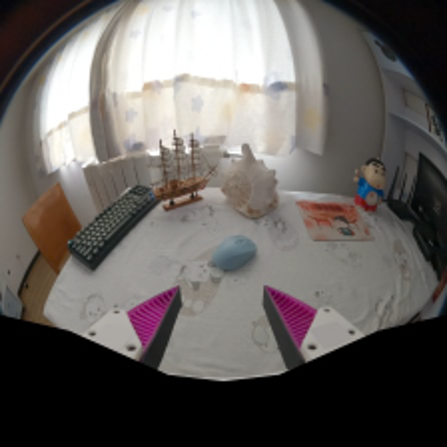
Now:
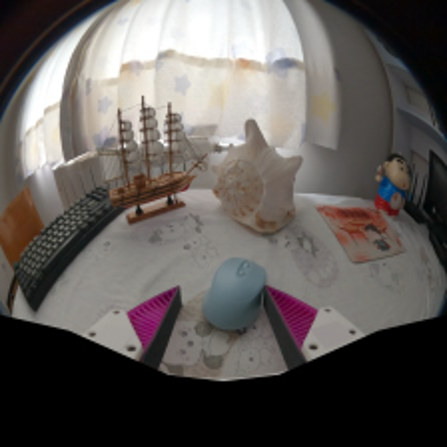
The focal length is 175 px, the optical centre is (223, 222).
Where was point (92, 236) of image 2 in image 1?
[140, 218]
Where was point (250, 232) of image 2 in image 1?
[243, 217]
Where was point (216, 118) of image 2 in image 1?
[225, 130]
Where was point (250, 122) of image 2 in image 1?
[245, 146]
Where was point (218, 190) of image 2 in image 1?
[224, 189]
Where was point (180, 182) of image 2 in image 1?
[200, 184]
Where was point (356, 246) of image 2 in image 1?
[319, 229]
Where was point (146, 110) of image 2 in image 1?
[177, 139]
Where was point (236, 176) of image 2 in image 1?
[235, 181]
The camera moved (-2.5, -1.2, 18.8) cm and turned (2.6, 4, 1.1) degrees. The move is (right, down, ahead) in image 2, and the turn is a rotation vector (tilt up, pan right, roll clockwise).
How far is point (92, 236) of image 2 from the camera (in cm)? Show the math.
In image 1: (140, 218)
Lens distortion: too large to triangulate
Depth by eye ≈ 26.2 cm
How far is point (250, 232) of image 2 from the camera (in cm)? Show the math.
In image 1: (243, 217)
Lens distortion: small
Without the rotation = (243, 217) rotated by (-2.6, -4, -1.1) degrees = (231, 225)
Shift in x = 231 - 250 = -19 px
Pixels from centre = 231 - 223 = 8 px
Depth = (focal length · move right - pixels from centre · move ahead) / shift = (175 · (-2.5) - 8 · 18.8) / (-19) = (-437.5 - 150.4) / (-19) = -587.9 / (-19) = 30.9 cm
